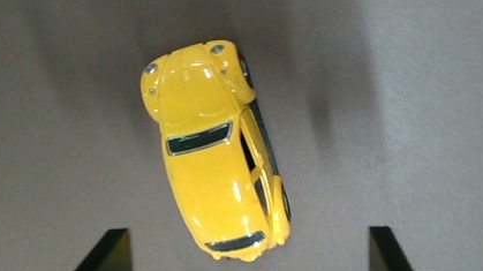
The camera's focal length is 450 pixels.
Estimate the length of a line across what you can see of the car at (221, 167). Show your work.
Actual size ~ 9.3 cm
Edge pixels: (183, 47), (251, 260)
Apparent size = sqrt((251 - 183)**2 + (260 - 47)**2) = 224 px
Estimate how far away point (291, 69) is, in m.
0.209
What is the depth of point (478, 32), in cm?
20.2
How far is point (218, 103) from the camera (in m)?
0.171
